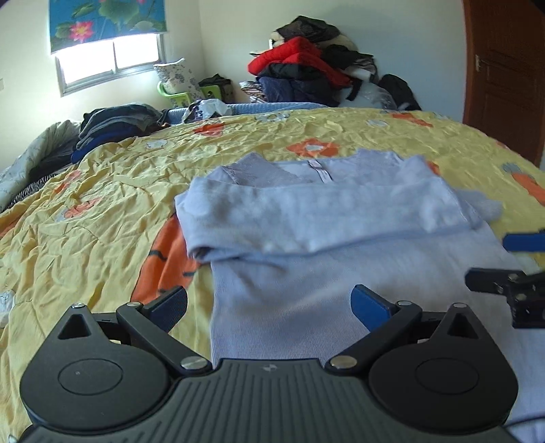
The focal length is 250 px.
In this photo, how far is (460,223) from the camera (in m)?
0.22

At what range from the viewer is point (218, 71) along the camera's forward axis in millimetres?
2416

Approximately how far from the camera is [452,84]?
1.41 m

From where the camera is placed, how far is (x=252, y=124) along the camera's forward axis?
635 mm

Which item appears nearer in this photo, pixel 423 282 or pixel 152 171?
pixel 423 282

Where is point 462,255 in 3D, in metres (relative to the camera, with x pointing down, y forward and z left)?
(0.027, 0.191, -0.184)

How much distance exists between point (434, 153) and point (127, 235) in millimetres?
526

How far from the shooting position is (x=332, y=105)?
153.8 cm

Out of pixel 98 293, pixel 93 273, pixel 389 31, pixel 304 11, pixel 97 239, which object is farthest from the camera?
pixel 304 11

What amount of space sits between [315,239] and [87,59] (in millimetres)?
2384

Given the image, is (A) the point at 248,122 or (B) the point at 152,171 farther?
(A) the point at 248,122

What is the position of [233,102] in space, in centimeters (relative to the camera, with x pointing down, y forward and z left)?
(-129.5, 242.0, 37.0)

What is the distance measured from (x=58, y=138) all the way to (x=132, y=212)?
3.172 feet

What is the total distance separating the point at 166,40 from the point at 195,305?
109.17 inches

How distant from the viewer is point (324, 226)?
23.9 cm

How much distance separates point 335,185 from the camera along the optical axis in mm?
305

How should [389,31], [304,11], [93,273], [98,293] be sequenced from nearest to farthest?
[98,293] → [93,273] → [389,31] → [304,11]

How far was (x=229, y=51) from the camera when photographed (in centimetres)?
221.9

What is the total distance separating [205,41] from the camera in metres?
2.27

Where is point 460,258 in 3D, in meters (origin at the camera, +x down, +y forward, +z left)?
(0.030, 0.188, -0.178)

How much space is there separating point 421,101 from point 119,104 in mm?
2584

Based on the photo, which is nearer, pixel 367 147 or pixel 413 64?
pixel 367 147

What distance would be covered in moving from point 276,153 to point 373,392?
0.42 metres
